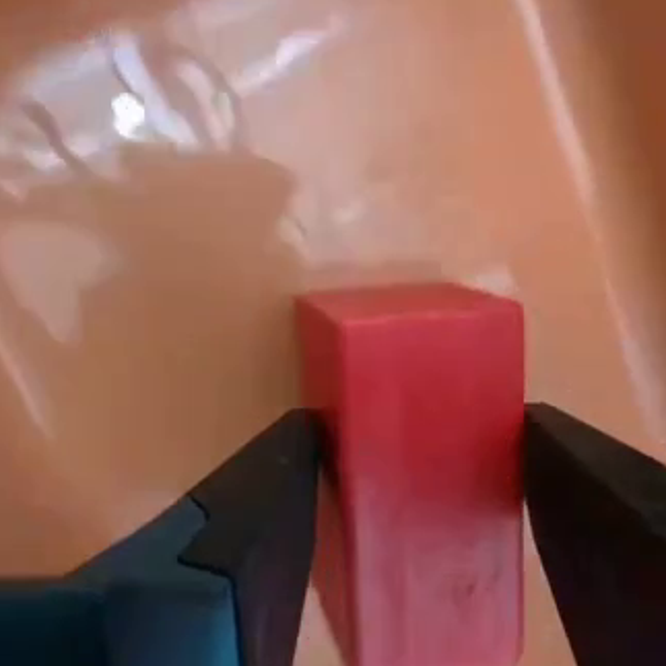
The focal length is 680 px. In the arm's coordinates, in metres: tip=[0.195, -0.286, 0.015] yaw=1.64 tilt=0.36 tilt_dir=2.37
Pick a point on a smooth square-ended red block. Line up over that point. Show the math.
Smooth square-ended red block: at (413, 347)
Spot straight below the gripper: (410, 432)
Gap right in the picture ~ -0.006 m
Gap up in the picture ~ 0.016 m
Picture right, in the arm's axes = (cos(yaw), sin(yaw)) = (cos(1.64), sin(1.64)) = (-0.069, 0.998)
Picture up, in the arm's axes = (-sin(yaw), cos(yaw)) = (-0.998, -0.069)
Move = gap right * picture right + gap up * picture up = -0.006 * (-0.069, 0.998) + 0.016 * (-0.998, -0.069) = (-0.016, -0.007) m
Goal = tip + move = (0.195, -0.286) + (-0.016, -0.007) = (0.179, -0.293) m
Distance to move = sqrt((-0.016)**2 + (-0.007)**2) = 0.017 m
Already lined up (within 0.02 m)? 0.017 < 0.02, so yes
